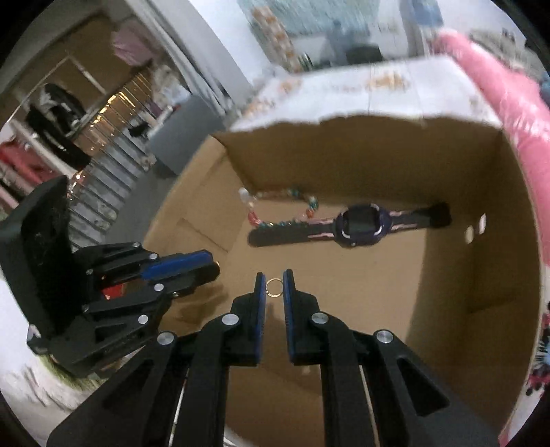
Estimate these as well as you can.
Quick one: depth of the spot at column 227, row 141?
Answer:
23.6 centimetres.
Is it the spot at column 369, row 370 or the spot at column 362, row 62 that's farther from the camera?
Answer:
The spot at column 362, row 62.
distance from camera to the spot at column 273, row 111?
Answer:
43.4 centimetres.
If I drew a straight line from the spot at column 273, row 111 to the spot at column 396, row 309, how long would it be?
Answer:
45.4 centimetres.
